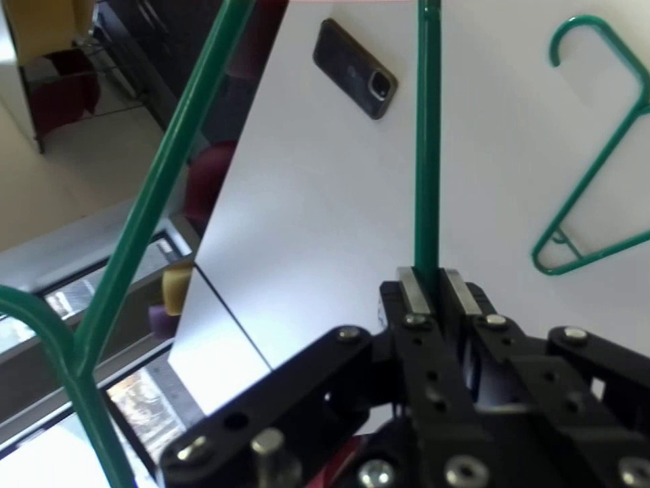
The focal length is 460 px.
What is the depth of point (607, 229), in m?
0.530
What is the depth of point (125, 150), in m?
3.091
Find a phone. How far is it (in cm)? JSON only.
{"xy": [345, 62], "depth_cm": 67.7}
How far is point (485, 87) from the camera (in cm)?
55.1
